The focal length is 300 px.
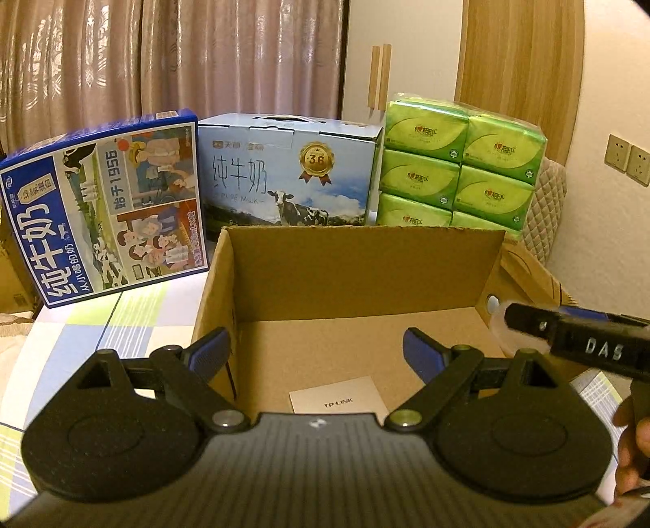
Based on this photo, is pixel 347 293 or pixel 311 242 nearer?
pixel 311 242

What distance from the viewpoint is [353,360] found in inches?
12.40

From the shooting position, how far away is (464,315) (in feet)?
1.243

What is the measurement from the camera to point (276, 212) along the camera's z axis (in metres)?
0.427

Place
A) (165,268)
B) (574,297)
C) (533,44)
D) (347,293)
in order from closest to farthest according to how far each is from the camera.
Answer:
(347,293)
(165,268)
(533,44)
(574,297)

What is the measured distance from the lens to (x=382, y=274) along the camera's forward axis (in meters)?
0.332

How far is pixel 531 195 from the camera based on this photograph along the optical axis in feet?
1.260

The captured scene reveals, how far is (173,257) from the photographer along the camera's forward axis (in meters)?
0.388

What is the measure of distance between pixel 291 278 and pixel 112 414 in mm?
269

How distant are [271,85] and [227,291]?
1.132m

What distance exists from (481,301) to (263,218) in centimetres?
33.7

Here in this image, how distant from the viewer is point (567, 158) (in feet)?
2.157

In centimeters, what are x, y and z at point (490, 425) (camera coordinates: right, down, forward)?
(3.8, 3.7, 5.1)

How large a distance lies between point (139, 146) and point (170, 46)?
103.3 cm

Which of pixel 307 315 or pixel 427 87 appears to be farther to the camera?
pixel 427 87

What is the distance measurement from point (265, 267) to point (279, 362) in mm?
102

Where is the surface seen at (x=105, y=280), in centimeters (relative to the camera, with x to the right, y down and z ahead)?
(-29.4, 3.1, 34.6)

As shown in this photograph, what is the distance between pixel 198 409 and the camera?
0.061 m

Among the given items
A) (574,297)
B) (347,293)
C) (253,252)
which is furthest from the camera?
(574,297)

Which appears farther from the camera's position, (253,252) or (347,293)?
(347,293)

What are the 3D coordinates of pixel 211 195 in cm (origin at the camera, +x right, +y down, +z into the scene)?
(-16.3, -9.6, 44.4)

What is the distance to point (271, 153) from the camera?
0.381 metres

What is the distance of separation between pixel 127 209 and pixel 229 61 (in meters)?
1.040
